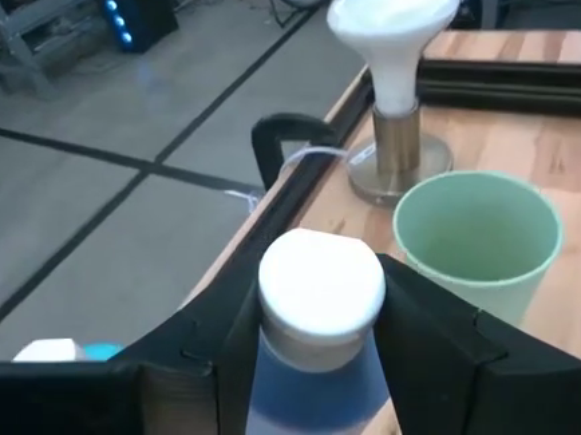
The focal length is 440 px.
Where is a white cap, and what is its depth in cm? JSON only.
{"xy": [321, 280], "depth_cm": 8.9}
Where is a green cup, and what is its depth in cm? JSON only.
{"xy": [479, 228], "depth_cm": 26.2}
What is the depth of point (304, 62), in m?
2.539
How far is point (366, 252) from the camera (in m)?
0.095
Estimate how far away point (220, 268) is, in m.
0.364
